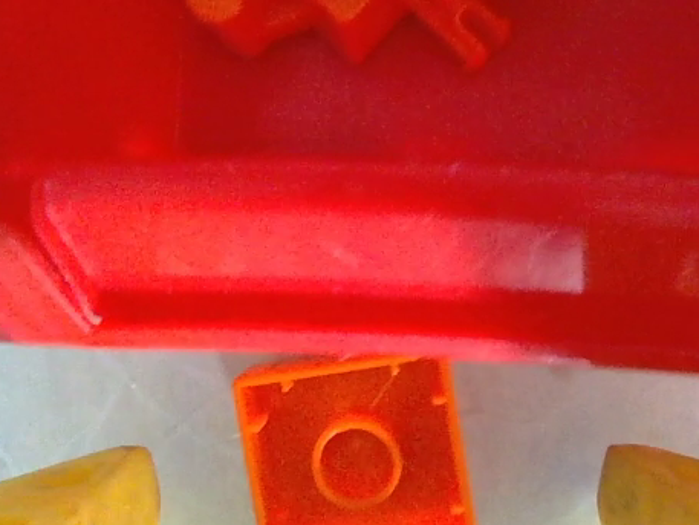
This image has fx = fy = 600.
So which is further, the bins located at (351,251) or the point at (568,470)?
The point at (568,470)
So which is further, the point at (493,447) or the point at (216,267)?
The point at (493,447)
Which one is less deep in the scene, the point at (618,124) or the point at (539,342)?
The point at (539,342)
Is it more than 0.2 m from the camera to the point at (673,461)? Return a boolean.
False
If I drew a straight line from the bins located at (351,251) to the point at (618,124), how long would it be (m)?
0.055 m
